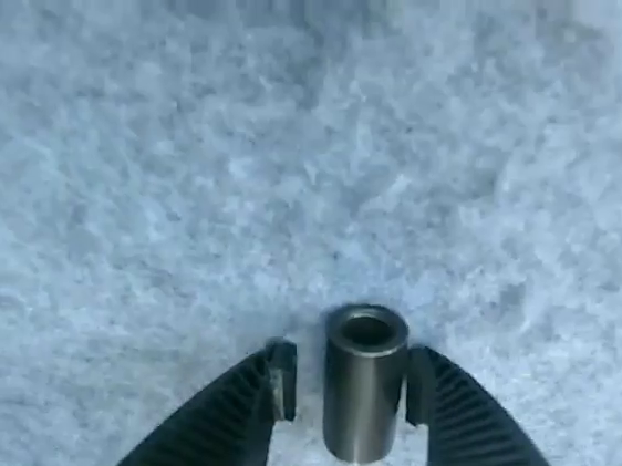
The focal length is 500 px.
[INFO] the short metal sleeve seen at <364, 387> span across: 1.7 cm
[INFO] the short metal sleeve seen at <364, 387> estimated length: 3.8 cm
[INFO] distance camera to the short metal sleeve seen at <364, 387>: 10.8 cm
